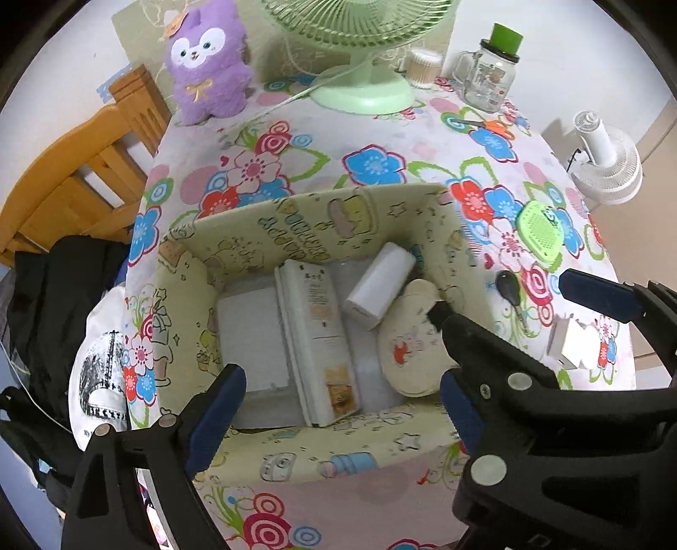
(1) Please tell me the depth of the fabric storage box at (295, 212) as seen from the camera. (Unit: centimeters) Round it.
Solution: 15 centimeters
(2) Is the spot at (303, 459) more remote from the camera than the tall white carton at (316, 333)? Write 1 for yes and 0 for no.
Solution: 0
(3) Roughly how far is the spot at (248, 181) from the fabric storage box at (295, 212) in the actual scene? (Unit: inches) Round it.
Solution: 7 inches
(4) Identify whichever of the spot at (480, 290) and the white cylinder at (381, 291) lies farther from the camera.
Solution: the white cylinder at (381, 291)
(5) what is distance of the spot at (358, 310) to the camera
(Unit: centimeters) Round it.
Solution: 18 centimeters
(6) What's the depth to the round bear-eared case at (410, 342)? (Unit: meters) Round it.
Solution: 0.18 meters
